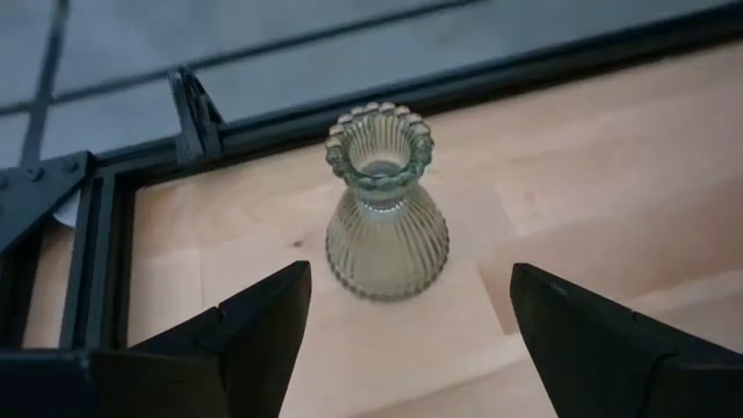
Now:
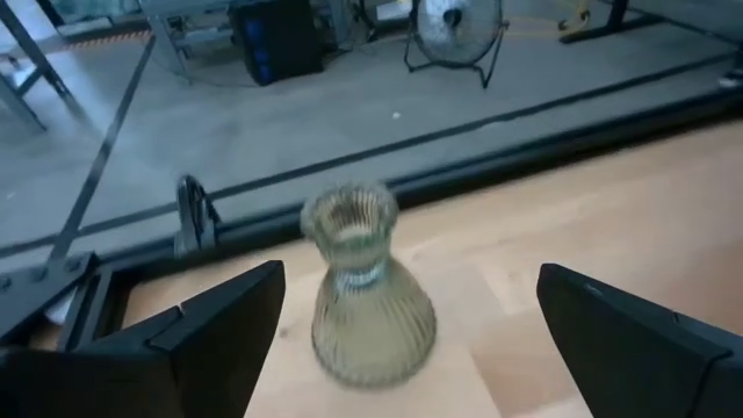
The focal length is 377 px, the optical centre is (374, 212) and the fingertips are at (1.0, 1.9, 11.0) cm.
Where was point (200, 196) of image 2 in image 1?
[197, 93]
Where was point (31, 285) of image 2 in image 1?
[30, 184]
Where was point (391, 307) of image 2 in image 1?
[411, 234]
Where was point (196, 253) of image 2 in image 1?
[201, 159]
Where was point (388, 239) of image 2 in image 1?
[420, 176]
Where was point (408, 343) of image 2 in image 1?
[423, 264]
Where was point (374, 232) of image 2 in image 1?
[405, 169]
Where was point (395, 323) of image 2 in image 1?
[414, 248]
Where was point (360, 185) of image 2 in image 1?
[390, 112]
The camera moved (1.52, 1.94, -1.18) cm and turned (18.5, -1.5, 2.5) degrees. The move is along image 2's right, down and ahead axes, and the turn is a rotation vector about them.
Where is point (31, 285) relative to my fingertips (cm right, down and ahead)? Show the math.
Same point in image 1: (30, 184)
Lens distortion: small
Corrected for the turn = (30, 184) rotated by (-18.5, 1.5, -2.5) degrees = (38, 322)
Disparity in y = 322 - 285 = 37 px
Pixels from centre = 322 - 212 = 110 px
Depth = (focal length * move down - pixels from centre * move ahead) / disparity = (377 * 1.94 - 110 * (-1.18)) / 37 = (731.38 - (-129.8)) / 37 = 861.18 / 37 = 23.3 cm
Right of the camera ~ -21.5 cm
Down from the camera ~ 4.5 cm
From the fingertips = (right, down, depth) - fingertips = (-21.5, 4.5, 23.3) - (1.0, 1.9, 11.0) = (-22.5, 2.6, 12.3) cm
Between the fingers? no
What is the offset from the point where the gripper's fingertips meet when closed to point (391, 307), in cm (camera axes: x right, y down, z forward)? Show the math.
Same point in image 1: (411, 234)
Lens distortion: small
Corrected for the turn = (411, 234) rotated by (-18.5, 1.5, -2.5) degrees = (428, 361)
Disparity in y = 361 - 307 = 54 px
Pixels from centre = 361 - 212 = 149 px
Depth = (focal length * move down - pixels from centre * move ahead) / disparity = (377 * 1.94 - 149 * (-1.18)) / 54 = (731.38 - (-175.82)) / 54 = 907.2 / 54 = 16.8 cm
Right of the camera = (x - centre x) * depth / focal length = (391 - 374) * 16.8 / 377 = 0.8 cm
Down from the camera = (y - centre y) * depth / focal length = (307 - 212) * 16.8 / 377 = 4.2 cm
From the fingertips = (right, down, depth) - fingertips = (0.8, 4.2, 16.8) - (1.0, 1.9, 11.0) = (-0.2, 2.3, 5.8) cm
Between the fingers? no
